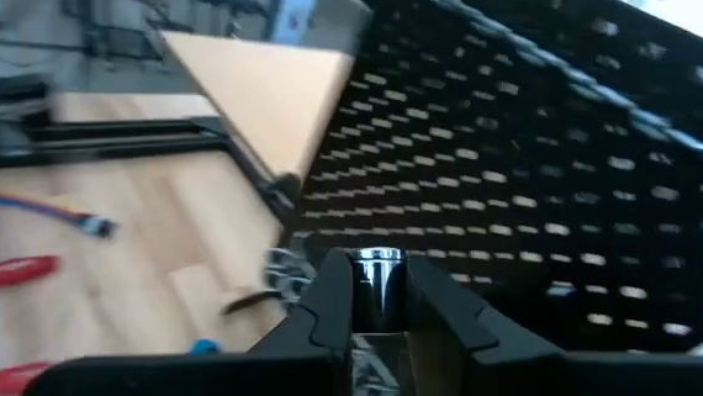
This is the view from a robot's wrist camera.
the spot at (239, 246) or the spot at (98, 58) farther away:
the spot at (98, 58)
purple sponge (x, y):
not visible
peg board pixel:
(527, 178)
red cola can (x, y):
red cola can not visible
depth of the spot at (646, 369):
3 cm
